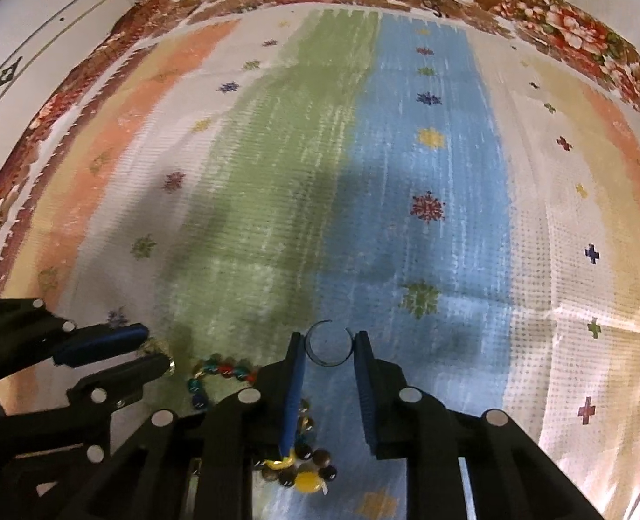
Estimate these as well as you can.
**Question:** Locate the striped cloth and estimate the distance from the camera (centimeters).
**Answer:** (423, 180), 17.6 cm

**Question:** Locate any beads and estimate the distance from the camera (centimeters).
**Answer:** (220, 369), 14.7 cm

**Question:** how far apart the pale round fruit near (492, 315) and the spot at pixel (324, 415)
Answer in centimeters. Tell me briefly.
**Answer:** No pale round fruit in view, so I can't say.

